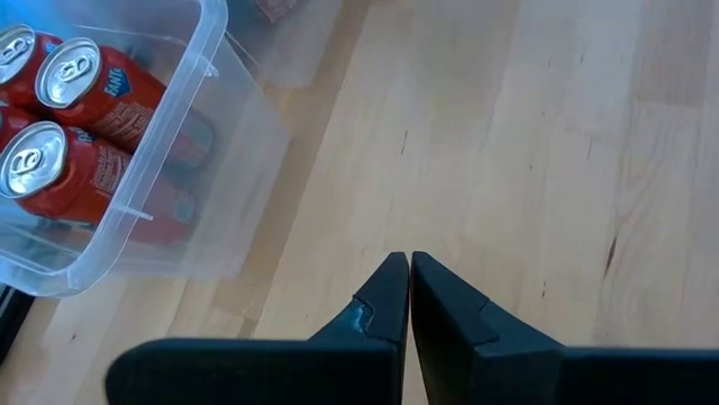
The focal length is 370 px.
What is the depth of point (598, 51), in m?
0.295
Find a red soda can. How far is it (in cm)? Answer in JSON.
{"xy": [28, 45], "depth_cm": 26.2}
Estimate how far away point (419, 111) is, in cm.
31.4
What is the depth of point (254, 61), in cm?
37.2
